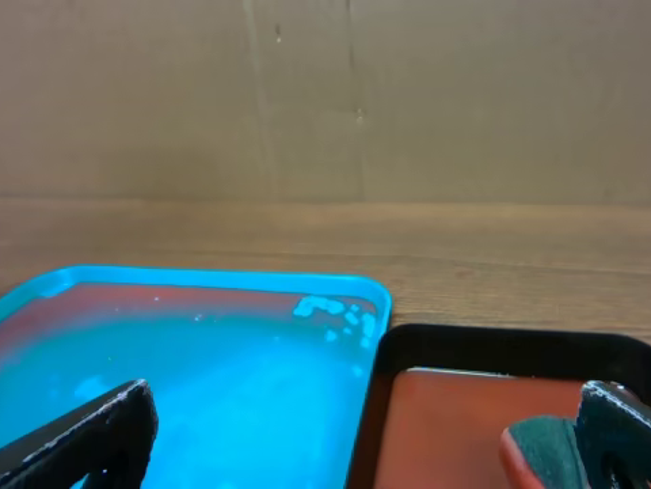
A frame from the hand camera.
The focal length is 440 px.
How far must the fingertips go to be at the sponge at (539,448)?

19.7 cm

